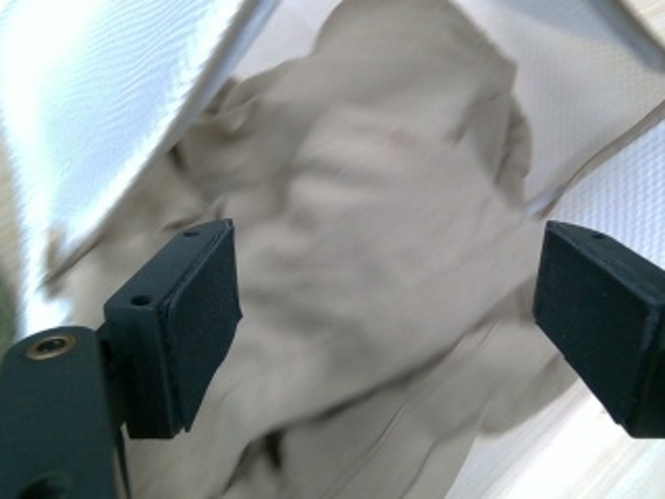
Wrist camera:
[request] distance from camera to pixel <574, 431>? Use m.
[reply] 0.205 m
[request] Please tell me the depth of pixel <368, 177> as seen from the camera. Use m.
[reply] 0.226 m
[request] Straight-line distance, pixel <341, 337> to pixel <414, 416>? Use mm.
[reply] 47 mm
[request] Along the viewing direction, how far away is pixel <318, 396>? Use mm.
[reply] 196 mm
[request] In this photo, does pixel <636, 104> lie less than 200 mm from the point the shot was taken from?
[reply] no
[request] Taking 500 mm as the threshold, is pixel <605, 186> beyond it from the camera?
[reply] no
